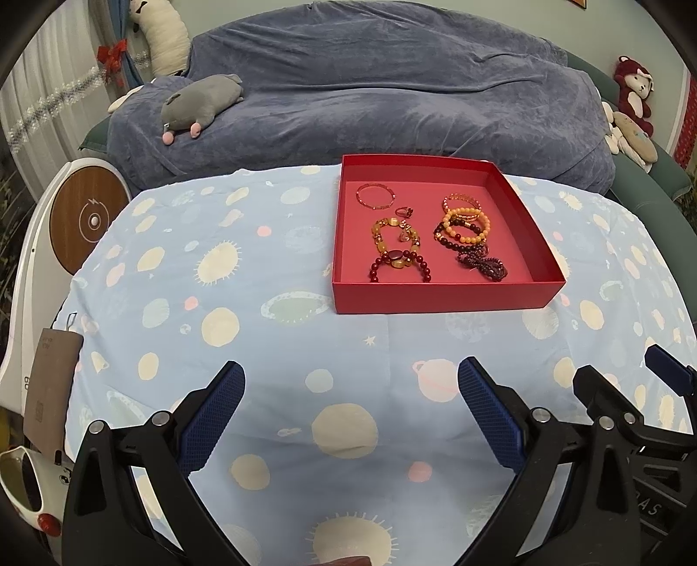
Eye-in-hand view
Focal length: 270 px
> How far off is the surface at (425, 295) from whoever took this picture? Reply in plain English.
The distance between the camera and the surface at (425, 295) comes out to 23.1 centimeters.
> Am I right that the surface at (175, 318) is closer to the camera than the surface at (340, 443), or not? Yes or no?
No.
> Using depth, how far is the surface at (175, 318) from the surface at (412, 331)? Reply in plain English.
distance from the surface at (175, 318) to the surface at (412, 331) is roughly 26.2 centimeters
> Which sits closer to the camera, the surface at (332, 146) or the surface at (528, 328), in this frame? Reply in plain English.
Between the surface at (332, 146) and the surface at (528, 328), the one that comes first in depth is the surface at (528, 328).
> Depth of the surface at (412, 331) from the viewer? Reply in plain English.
The depth of the surface at (412, 331) is 24.7 centimeters.
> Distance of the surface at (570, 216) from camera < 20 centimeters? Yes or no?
No.
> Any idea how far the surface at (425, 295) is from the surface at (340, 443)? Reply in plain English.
The real-world distance between the surface at (425, 295) and the surface at (340, 443) is approximately 14.7 centimeters.
